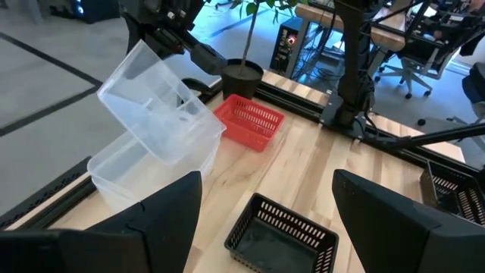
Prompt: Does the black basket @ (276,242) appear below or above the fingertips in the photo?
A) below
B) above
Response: A

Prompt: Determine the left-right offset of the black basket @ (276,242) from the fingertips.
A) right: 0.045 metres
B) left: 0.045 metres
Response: A

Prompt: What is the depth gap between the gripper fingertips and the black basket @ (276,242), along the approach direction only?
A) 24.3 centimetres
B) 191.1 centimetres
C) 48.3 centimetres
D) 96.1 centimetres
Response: A

